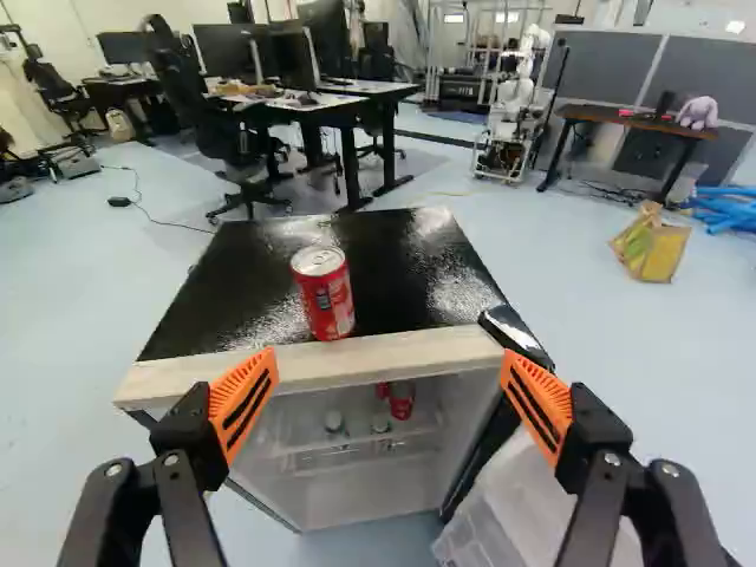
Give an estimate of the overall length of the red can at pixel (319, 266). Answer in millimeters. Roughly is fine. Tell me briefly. 110 millimeters or so.
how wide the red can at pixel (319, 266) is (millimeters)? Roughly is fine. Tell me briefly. Around 52 millimeters across.
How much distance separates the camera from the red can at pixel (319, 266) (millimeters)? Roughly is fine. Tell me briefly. Maybe 285 millimeters.
